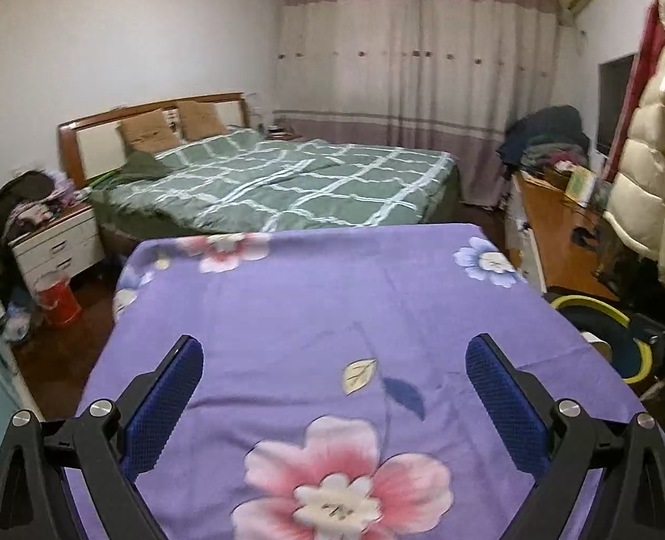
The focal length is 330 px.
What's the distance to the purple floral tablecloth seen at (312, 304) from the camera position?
Looks like 0.43 m.
